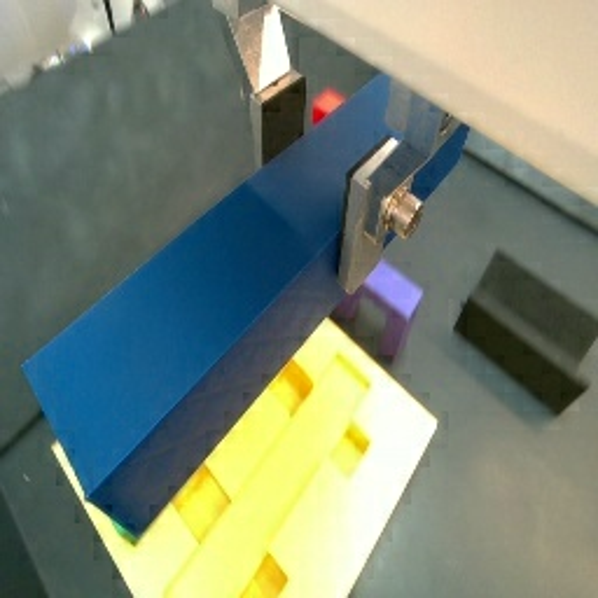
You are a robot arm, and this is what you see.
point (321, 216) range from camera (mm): 125
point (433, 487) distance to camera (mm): 339
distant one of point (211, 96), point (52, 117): point (211, 96)
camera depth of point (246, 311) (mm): 107
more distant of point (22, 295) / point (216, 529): point (22, 295)
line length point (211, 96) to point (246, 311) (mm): 413
